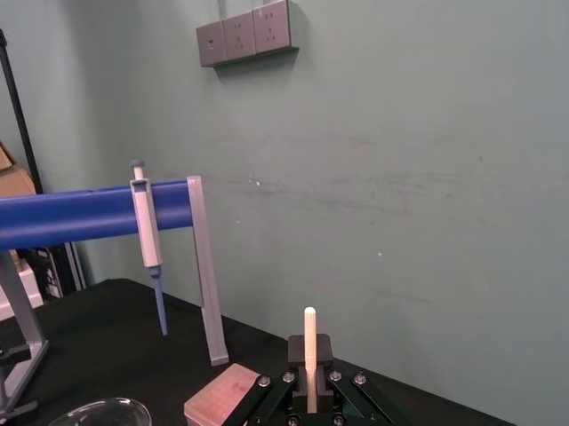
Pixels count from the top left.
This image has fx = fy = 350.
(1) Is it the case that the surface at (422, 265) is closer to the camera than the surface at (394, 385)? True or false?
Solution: false
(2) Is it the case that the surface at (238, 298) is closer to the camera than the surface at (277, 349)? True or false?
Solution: false
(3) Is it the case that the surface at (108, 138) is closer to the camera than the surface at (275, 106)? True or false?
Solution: false
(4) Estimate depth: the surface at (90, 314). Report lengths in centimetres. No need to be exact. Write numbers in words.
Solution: sixty-nine centimetres
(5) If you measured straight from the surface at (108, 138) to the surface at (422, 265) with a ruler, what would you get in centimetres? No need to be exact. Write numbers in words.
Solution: one hundred twelve centimetres
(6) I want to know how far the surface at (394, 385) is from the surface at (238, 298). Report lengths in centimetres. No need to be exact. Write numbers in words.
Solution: sixty-five centimetres
